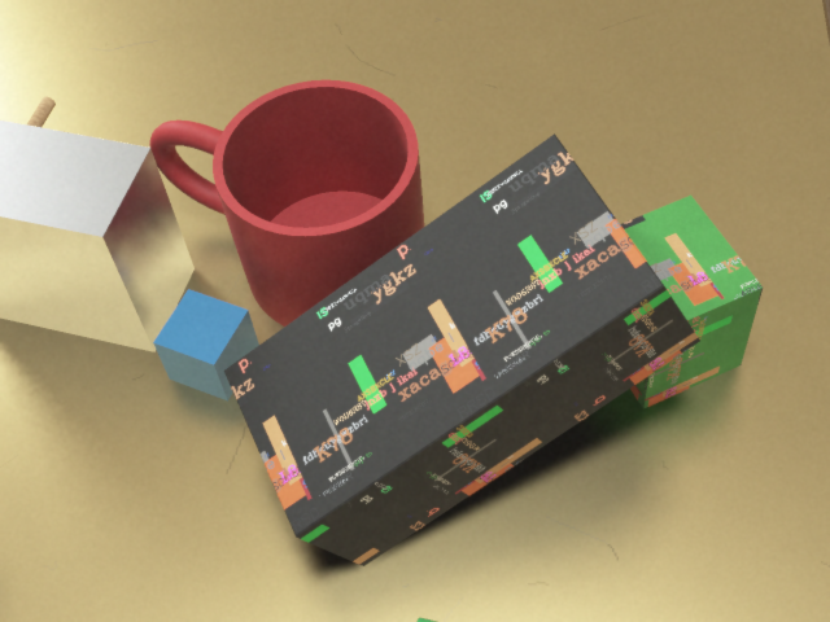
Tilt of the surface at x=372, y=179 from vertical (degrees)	1 deg
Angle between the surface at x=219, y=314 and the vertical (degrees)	90 deg
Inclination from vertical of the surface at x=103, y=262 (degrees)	0 deg
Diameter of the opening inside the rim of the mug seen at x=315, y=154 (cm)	6.8 cm
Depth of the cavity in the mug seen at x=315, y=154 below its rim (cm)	6.1 cm
